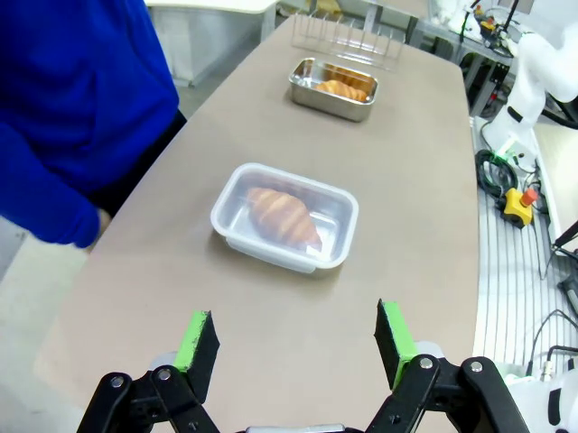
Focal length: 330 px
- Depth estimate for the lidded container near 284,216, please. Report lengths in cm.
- around 47.2 centimeters
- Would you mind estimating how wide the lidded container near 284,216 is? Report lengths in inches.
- around 5.2 inches
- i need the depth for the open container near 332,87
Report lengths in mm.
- around 660 millimeters
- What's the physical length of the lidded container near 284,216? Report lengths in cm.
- around 19.7 centimeters
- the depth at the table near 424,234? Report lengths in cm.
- around 52.4 centimeters
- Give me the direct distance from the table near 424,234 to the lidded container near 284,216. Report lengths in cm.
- around 24.4 centimeters
